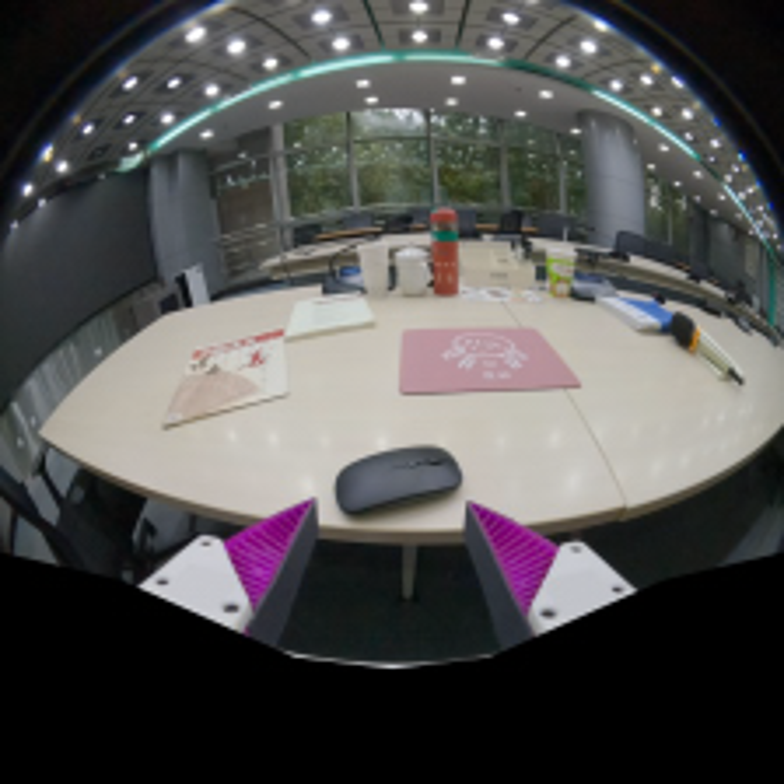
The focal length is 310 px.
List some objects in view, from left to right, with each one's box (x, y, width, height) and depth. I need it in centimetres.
1. magazine: [164, 329, 123, 98], 47.5 cm
2. white notebook: [287, 294, 87, 46], 65.8 cm
3. black chair: [294, 224, 28, 24], 422.5 cm
4. black computer mouse: [336, 444, 126, 70], 25.2 cm
5. white mug: [357, 242, 31, 56], 70.2 cm
6. black chair: [382, 214, 31, 20], 285.0 cm
7. white mug: [396, 248, 34, 50], 70.3 cm
8. pink mouse pad: [399, 329, 182, 67], 46.2 cm
9. red bottle: [430, 206, 28, 92], 65.3 cm
10. black chair: [497, 210, 25, 24], 272.2 cm
11. black chair: [536, 214, 42, 28], 284.6 cm
12. green cup: [546, 252, 28, 46], 65.5 cm
13. black chair: [616, 231, 32, 25], 260.9 cm

